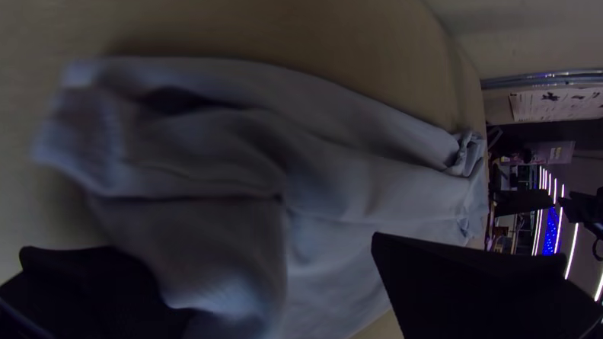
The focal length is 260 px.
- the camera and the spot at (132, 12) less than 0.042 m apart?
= no
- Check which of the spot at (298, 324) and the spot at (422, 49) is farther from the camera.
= spot at (422, 49)
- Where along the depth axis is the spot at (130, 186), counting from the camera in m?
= 0.077
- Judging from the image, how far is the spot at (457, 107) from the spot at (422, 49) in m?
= 0.175
